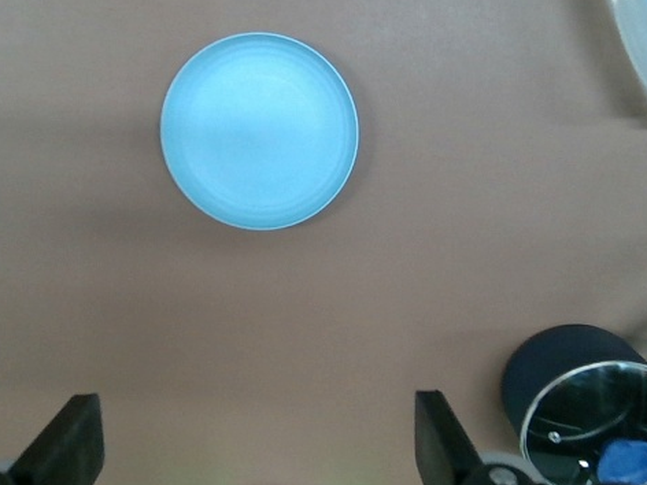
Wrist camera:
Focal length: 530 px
Planning a pinch grasp: is the blue plate narrower than the 10 cm finger gap?

nope

What's the distance from my viewpoint to the blue plate (centimetres)? Tell me briefly.

Maybe 55.0 cm.

